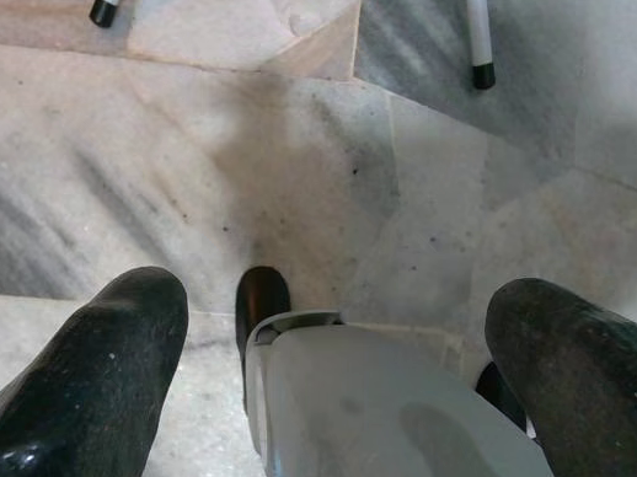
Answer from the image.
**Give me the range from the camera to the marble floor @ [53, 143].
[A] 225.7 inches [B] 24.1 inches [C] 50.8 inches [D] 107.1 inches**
B

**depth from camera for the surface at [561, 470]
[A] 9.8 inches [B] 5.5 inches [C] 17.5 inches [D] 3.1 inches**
D

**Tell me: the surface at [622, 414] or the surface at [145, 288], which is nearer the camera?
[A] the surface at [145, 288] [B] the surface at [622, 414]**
B

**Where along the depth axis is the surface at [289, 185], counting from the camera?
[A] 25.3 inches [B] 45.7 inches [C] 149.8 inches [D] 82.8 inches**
A

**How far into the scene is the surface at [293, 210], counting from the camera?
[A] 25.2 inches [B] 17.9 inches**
A

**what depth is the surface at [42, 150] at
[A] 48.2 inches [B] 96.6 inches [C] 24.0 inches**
C

